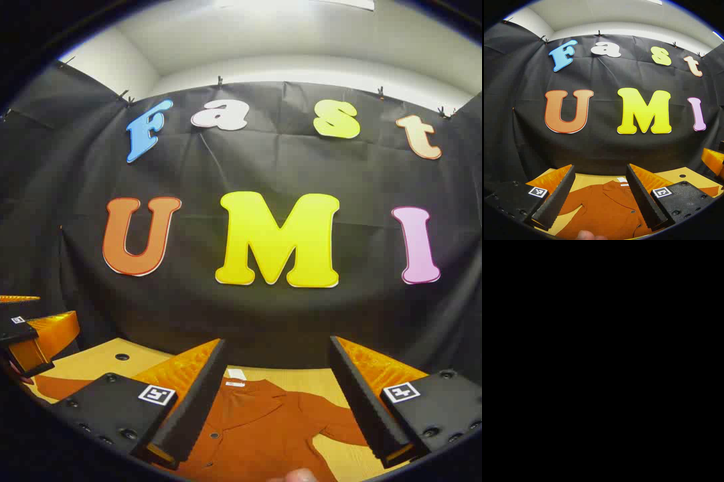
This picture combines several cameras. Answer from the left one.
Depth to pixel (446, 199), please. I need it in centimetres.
55.4 cm or so.
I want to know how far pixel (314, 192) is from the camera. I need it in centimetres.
65.5 cm.
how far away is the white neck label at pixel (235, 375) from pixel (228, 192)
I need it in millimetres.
It's about 685 mm.
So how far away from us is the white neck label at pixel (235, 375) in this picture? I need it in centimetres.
Looks like 57.7 cm.
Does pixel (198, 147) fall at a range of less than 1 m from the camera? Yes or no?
Yes
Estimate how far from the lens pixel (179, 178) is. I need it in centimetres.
Somewhere near 74.1 cm.
